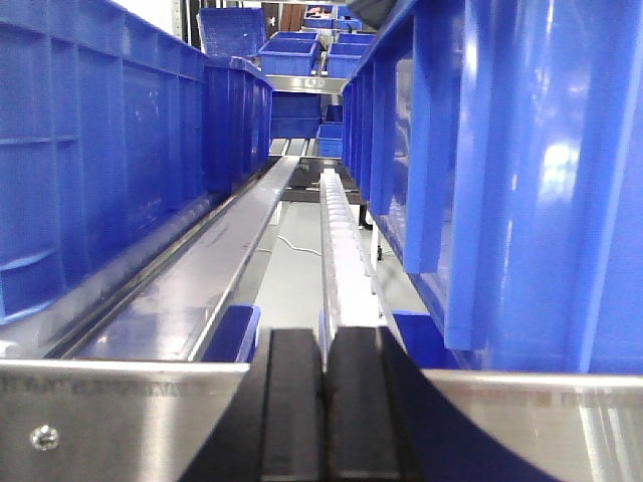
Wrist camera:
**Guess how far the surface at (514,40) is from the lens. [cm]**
approximately 17.7 cm

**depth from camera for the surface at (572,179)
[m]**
approximately 0.178 m

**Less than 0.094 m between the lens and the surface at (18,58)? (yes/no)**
no

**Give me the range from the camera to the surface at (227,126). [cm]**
approximately 63.7 cm

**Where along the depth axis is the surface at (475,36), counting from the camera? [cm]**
approximately 19.6 cm

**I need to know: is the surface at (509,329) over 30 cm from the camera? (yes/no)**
no

